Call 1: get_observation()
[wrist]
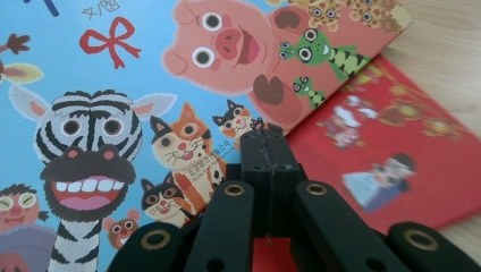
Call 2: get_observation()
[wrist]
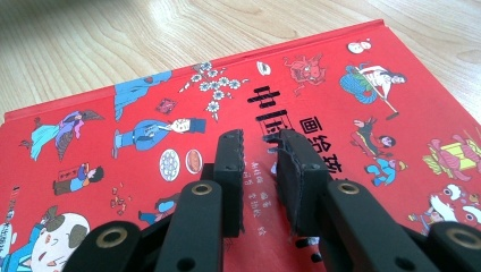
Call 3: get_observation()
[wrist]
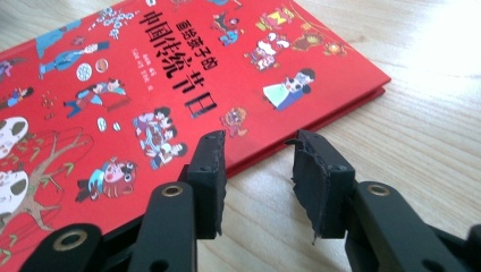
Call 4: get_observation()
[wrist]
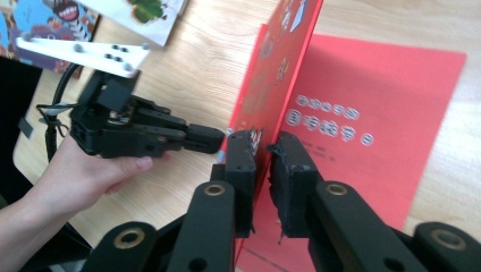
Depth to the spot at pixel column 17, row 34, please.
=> About 34.0 cm.
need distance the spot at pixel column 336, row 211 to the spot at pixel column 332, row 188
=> About 1.2 cm.
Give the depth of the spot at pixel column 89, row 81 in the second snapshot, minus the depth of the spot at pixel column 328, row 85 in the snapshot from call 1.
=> 5.2 cm.
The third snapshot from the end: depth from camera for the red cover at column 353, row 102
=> About 12.7 cm.
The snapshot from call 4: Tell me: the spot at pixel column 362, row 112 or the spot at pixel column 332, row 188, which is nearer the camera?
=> The spot at pixel column 332, row 188.
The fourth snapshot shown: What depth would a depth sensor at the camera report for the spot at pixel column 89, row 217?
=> About 35.9 cm.
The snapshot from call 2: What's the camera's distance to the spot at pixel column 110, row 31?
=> About 20.5 cm.
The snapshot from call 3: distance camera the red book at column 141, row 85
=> About 14.6 cm.
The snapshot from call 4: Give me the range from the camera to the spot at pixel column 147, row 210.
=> About 31.2 cm.
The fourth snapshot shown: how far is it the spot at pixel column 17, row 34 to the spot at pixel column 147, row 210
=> About 30.3 cm.
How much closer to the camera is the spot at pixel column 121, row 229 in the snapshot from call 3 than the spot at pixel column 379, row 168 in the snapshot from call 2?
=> 4.5 cm.
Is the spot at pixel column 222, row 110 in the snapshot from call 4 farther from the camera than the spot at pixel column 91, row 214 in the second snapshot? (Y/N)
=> Y.
